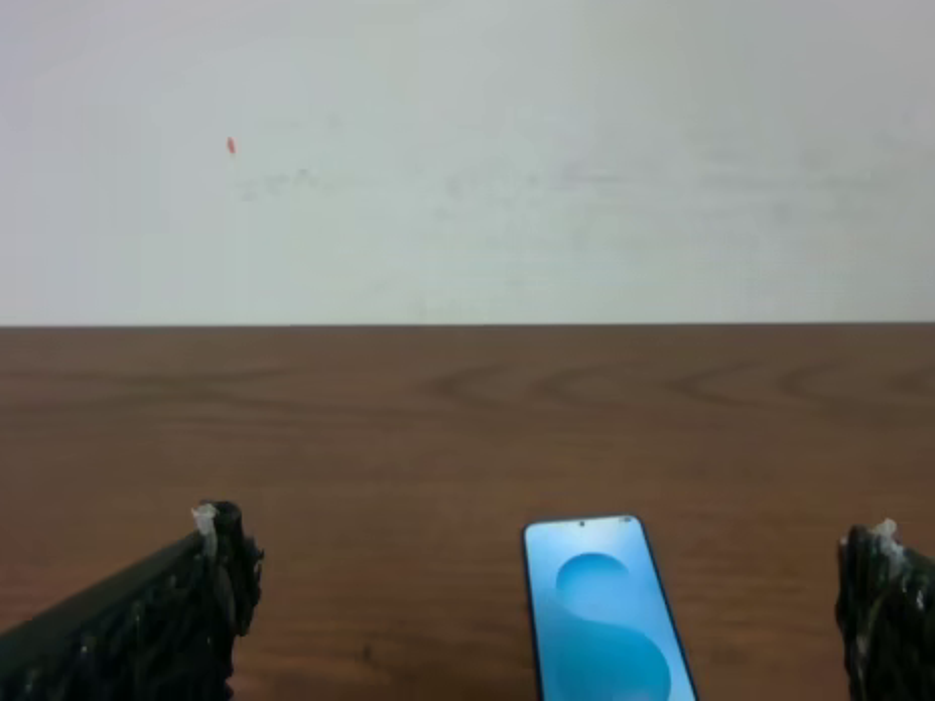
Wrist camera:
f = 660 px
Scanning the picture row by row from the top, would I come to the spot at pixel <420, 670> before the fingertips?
no

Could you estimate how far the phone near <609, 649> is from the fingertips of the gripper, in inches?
10.5in

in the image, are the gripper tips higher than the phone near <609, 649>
yes

